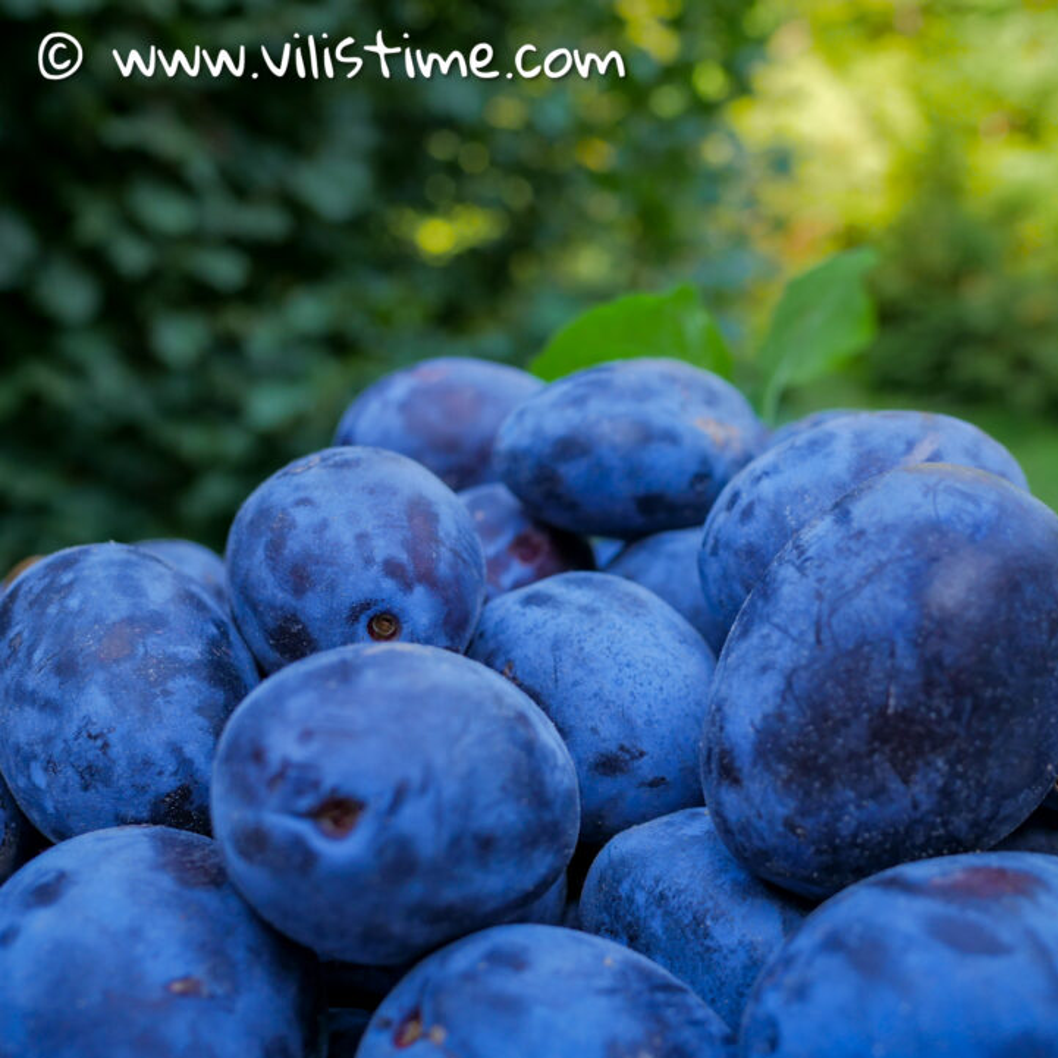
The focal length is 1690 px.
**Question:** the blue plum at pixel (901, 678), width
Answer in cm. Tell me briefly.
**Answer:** Something like 3.3 cm.

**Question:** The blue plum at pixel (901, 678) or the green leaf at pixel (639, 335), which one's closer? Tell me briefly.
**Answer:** The blue plum, it seems.

